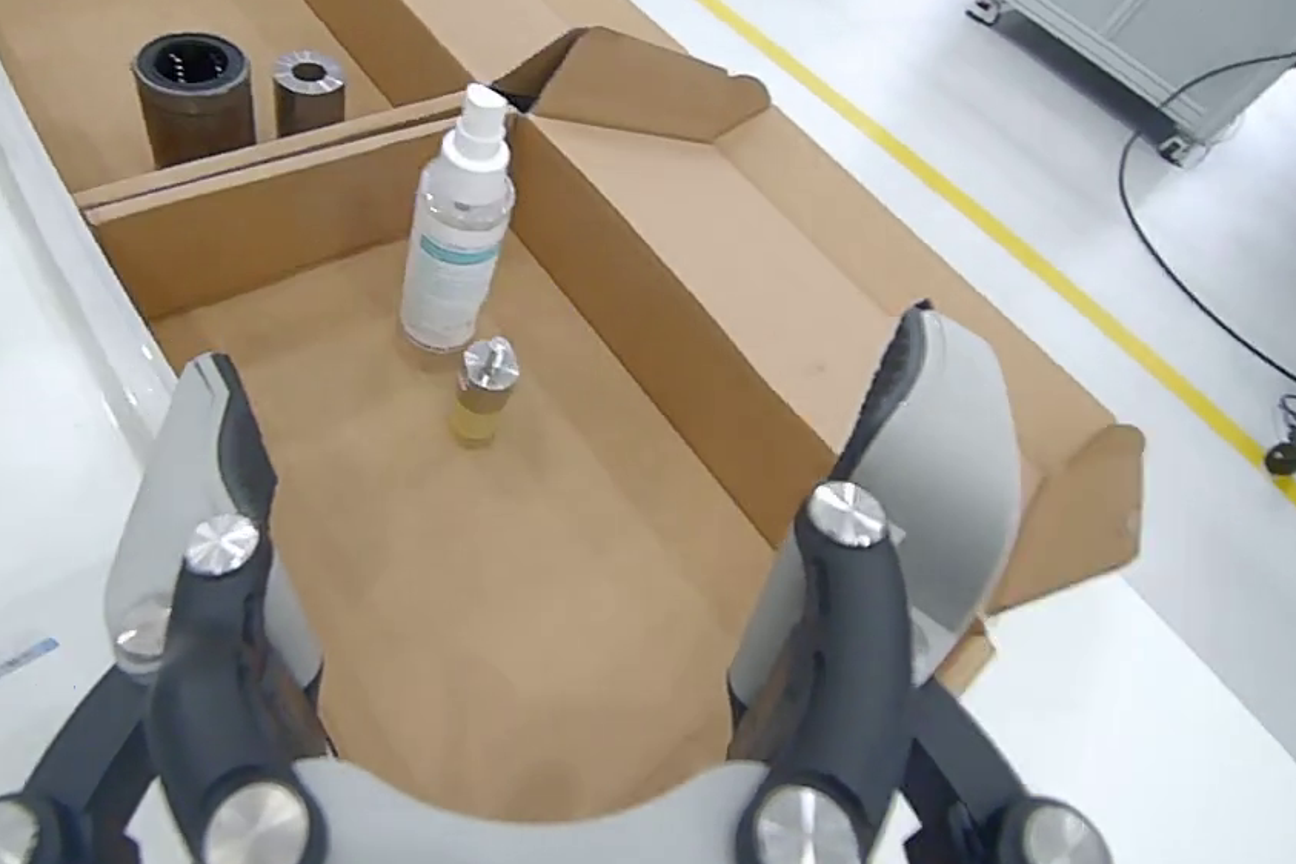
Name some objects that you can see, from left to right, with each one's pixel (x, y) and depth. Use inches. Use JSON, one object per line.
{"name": "dark metal cylinder", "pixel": [196, 93], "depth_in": 13.1}
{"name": "small silver metal cylinder", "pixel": [309, 86], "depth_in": 15.2}
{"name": "clear spray bottle", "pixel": [465, 197], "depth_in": 11.6}
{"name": "small silver metal cylinder", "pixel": [489, 375], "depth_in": 12.4}
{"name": "cardboard box", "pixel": [700, 306], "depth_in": 13.6}

